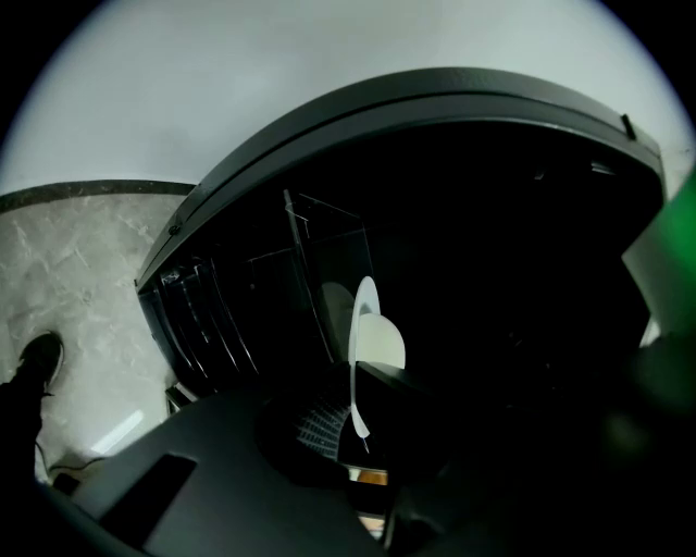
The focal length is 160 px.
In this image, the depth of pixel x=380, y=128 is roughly 0.054 m.
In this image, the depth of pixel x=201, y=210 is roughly 0.095 m.
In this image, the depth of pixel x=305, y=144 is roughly 0.064 m.
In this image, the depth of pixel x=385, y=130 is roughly 0.055 m.
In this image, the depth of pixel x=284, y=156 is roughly 0.068 m.
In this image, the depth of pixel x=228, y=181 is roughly 0.081 m.
